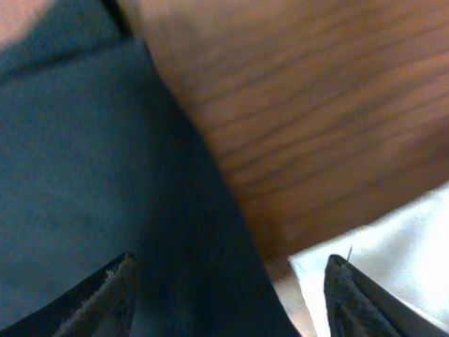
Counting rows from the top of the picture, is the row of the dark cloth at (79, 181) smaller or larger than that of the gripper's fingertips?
smaller
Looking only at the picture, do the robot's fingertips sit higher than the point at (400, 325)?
yes
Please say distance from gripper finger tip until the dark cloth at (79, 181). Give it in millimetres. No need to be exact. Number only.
70
